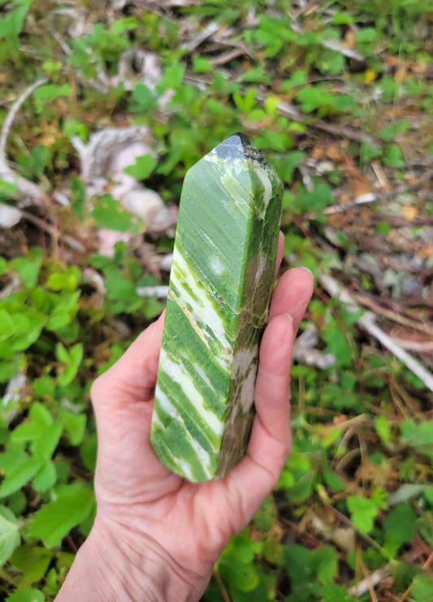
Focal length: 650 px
* **viewer distance to the green crystal tower:** 29.1 centimetres
* **d(the green crystal tower at (x=217, y=309), pixel (x=111, y=97)):** 27.1 centimetres
* **viewer distance to the green leaf at (x=62, y=514):** 33.3 centimetres
* **pixel (x=408, y=487) depth estimate:** 39.9 centimetres
* **pixel (x=111, y=97) distance from viewpoint:** 49.6 centimetres
* **viewer distance to pixel (x=331, y=376):** 43.3 centimetres
